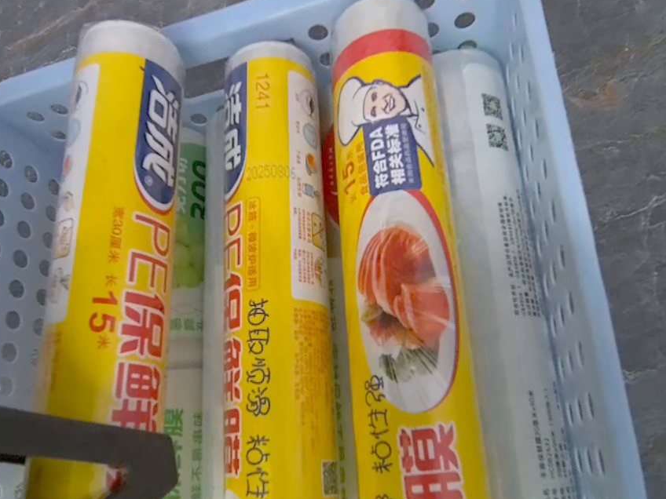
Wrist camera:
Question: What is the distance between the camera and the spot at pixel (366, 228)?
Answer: 18.0 cm.

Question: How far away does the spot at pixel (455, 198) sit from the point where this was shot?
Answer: 20.9 cm.

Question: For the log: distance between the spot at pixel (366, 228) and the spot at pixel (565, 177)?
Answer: 6.3 cm.

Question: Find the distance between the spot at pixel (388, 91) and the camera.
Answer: 19.5 cm.

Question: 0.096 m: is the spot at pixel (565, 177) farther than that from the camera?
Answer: Yes.

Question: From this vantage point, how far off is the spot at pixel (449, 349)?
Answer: 16.4 cm.

